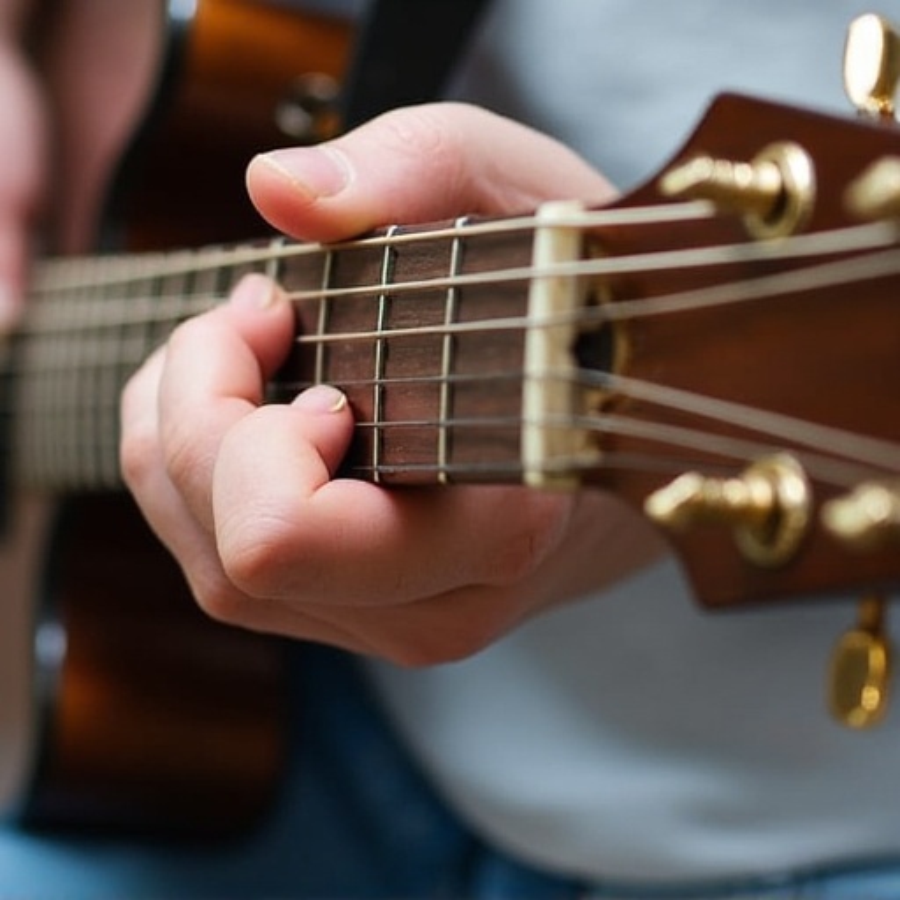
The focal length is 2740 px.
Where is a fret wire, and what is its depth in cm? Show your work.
Pixel: (449, 354)
Endpoints: (442, 480), (463, 217)
Size in the image = sqrt((463 - 442)**2 + (480 - 217)**2) = 264 px
True size ~ 4.7 cm
Depth = focal length * true size / size in the image = 2740 * 4.7 / 264 = 48.8 cm
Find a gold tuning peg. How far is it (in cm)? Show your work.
Pixel: (742, 507)
Endpoints: (645, 501), (809, 512)
Size in the image = sqrt((809 - 645)**2 + (512 - 501)**2) = 164 px
True size ~ 2.6 cm
Depth = focal length * true size / size in the image = 2740 * 2.6 / 164 = 43.4 cm
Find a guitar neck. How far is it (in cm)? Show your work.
Pixel: (348, 334)
Endpoints: (11, 361), (570, 334)
Size in the image = sqrt((570 - 11)**2 + (361 - 334)**2) = 560 px
True size ~ 10.3 cm
Depth = focal length * true size / size in the image = 2740 * 10.3 / 560 = 50.4 cm
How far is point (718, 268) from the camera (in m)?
0.446
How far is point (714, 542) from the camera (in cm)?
45.3
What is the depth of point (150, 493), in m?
0.560
